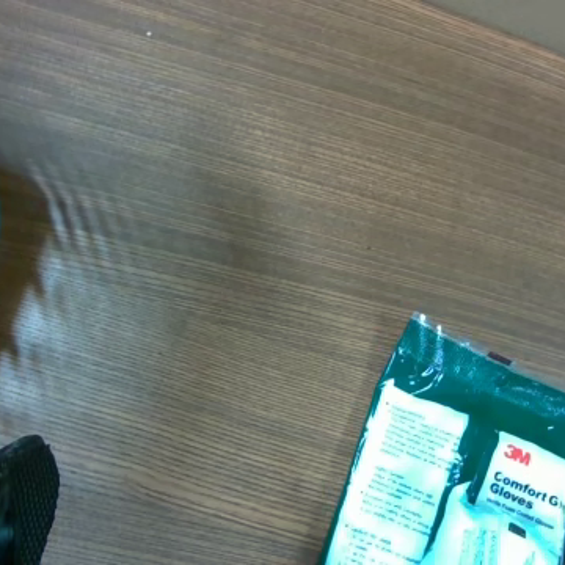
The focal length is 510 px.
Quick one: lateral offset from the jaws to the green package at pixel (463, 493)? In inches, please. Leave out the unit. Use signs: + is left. -3.1
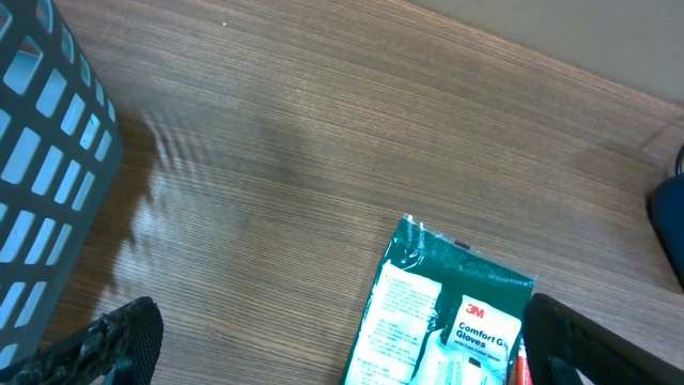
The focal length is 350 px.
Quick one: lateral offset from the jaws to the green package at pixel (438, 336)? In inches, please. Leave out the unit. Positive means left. -3.1
